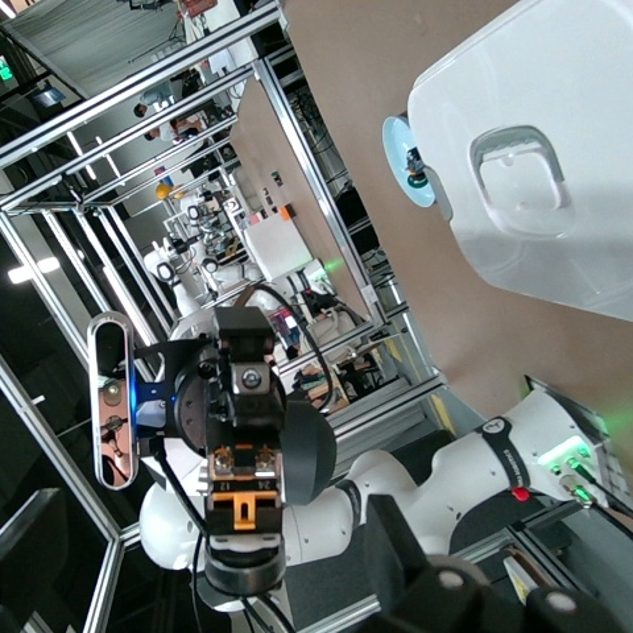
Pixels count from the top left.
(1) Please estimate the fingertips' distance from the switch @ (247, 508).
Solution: 165 mm
